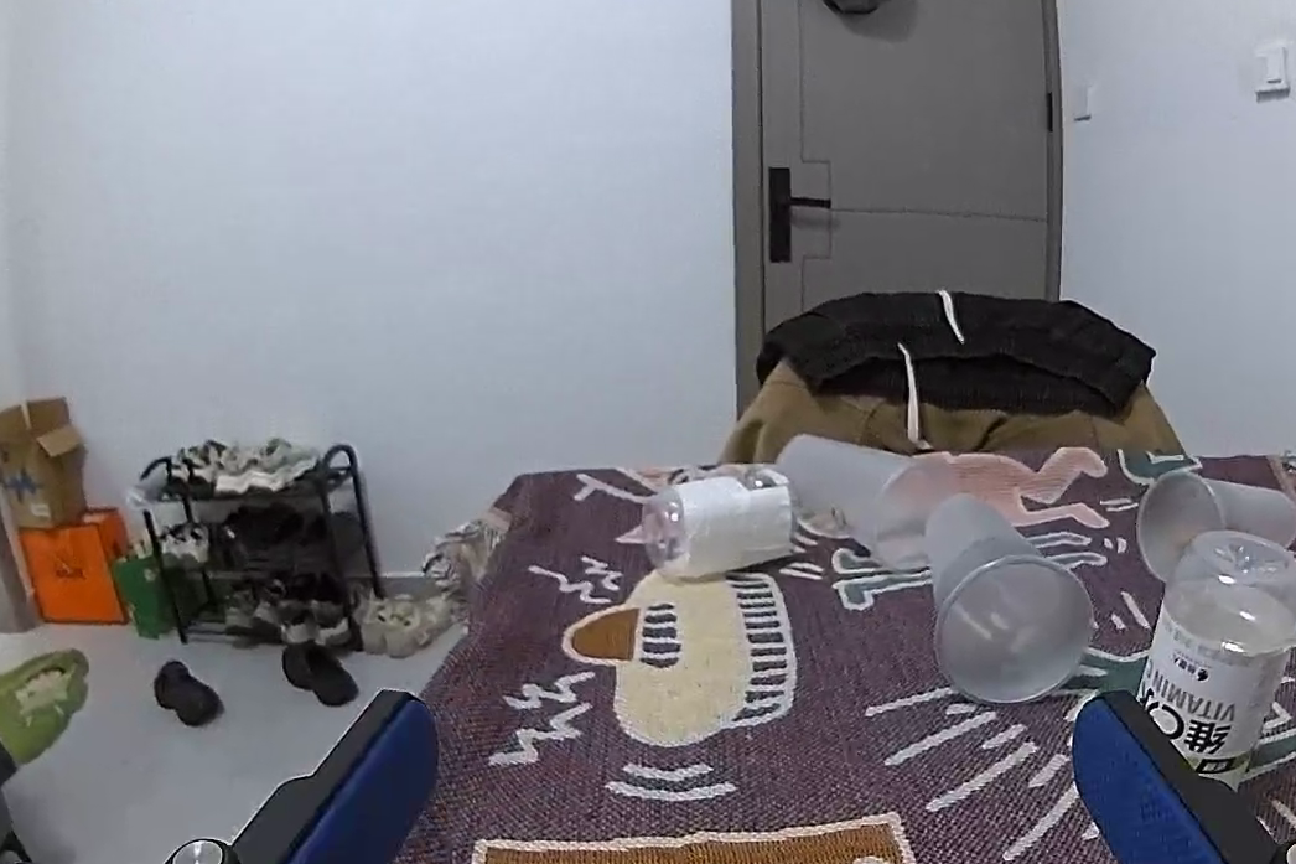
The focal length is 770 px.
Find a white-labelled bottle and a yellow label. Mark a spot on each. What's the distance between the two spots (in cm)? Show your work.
White-labelled bottle: at (720, 523), depth ≈ 53.9 cm
Yellow label: at (1222, 666), depth ≈ 24.7 cm
Gap in the image plane ≈ 20.6 cm
Depth gap = 53.9 − 24.7 = 29.2 cm
Total distance = √(gap in the image plane² + depth gap²) = √(20.6² + 29.2²) = 35.7 cm
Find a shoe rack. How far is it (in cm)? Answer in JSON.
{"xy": [262, 542], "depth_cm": 169.5}
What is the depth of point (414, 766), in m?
0.10
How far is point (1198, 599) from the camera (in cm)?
25.5
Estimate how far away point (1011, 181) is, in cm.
187.4
